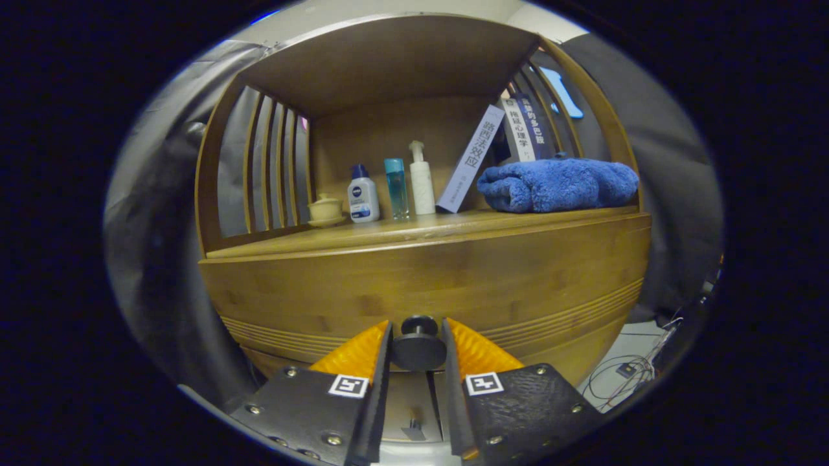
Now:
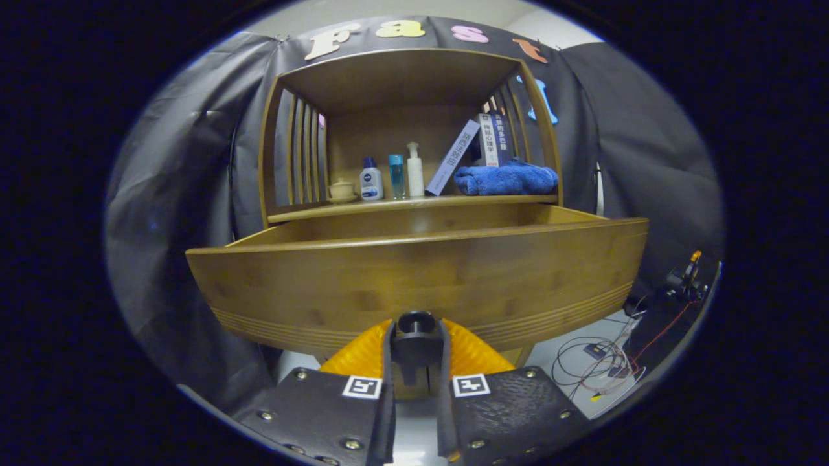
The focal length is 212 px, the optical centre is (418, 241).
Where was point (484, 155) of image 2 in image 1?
[515, 152]
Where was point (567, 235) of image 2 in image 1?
moved
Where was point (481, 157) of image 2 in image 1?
[511, 155]
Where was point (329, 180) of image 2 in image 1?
[314, 198]
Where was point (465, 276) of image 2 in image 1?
moved
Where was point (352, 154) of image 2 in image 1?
[342, 163]
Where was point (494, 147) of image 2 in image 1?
[528, 140]
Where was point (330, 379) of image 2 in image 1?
on the gripper
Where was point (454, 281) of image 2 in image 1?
moved
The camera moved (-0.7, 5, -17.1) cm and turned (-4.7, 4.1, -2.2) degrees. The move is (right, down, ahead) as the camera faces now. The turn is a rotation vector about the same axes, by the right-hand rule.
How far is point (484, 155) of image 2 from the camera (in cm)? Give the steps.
In image 1: (515, 152)
Lens distortion: too large to triangulate
Depth by eye ≈ 49.8 cm
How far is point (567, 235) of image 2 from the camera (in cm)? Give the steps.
In image 1: it moved, so can't triangulate
Depth by eye ≈ 14.7 cm
